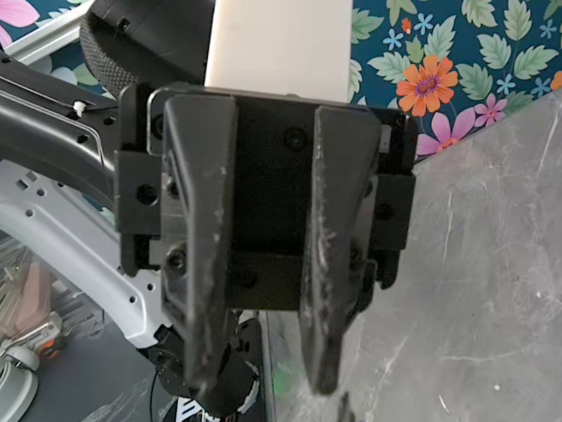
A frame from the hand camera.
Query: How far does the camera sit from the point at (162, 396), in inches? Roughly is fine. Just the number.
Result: 25
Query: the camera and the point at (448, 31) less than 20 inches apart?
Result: No.
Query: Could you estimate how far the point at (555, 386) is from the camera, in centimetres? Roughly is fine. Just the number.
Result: 39
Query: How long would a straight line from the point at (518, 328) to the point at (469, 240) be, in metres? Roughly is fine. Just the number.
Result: 0.13
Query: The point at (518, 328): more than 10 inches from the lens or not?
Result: Yes.
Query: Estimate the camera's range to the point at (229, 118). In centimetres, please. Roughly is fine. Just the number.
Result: 13
